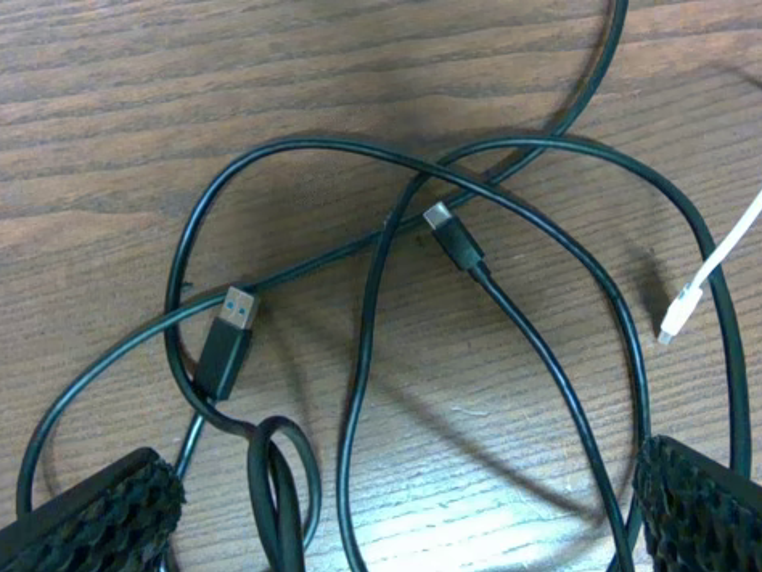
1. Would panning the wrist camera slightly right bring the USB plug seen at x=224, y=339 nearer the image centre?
no
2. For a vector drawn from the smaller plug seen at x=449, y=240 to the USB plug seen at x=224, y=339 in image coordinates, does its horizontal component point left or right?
left
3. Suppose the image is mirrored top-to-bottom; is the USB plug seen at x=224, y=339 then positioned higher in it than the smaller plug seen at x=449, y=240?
yes
